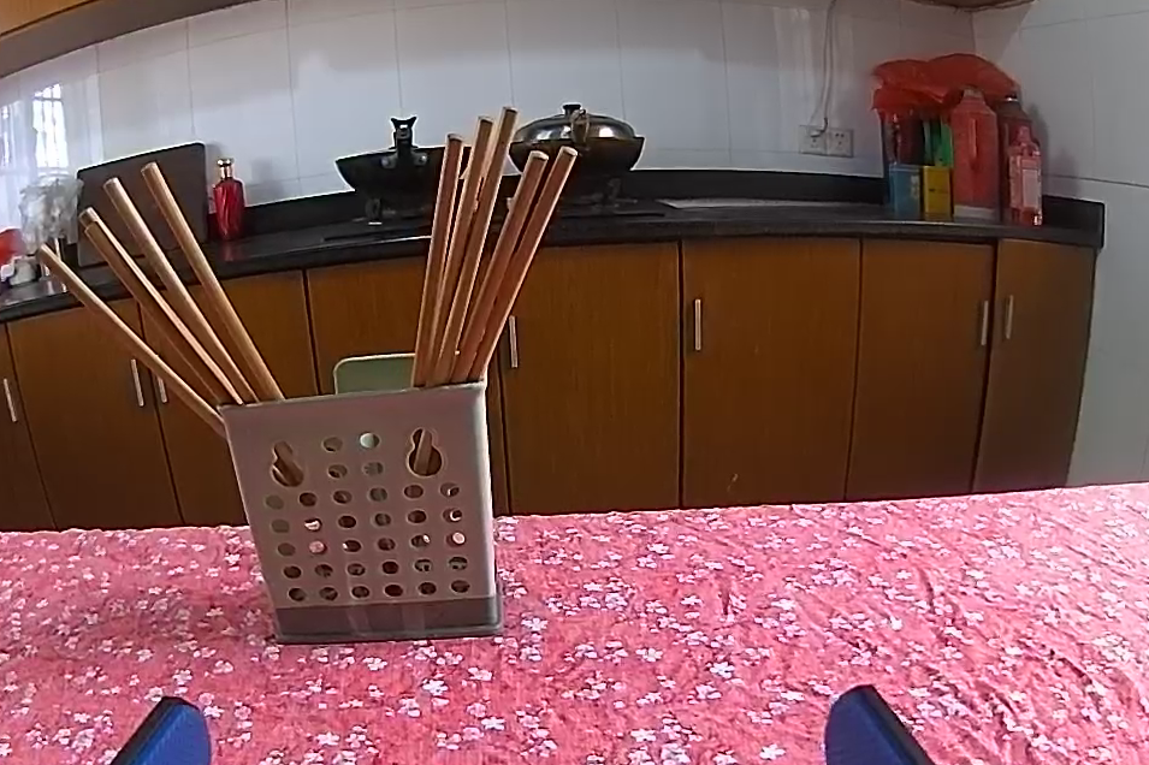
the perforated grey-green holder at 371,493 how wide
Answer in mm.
Around 131 millimeters across.
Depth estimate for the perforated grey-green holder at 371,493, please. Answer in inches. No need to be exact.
About 15 inches.
